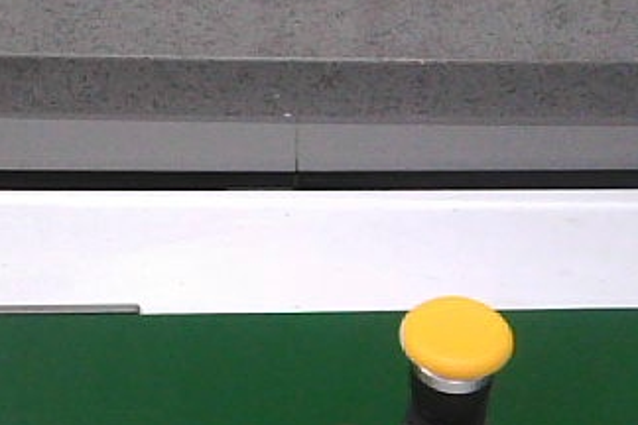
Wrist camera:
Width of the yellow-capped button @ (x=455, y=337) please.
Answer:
3.9 centimeters
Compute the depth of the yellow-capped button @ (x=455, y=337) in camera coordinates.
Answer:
33.3 centimeters
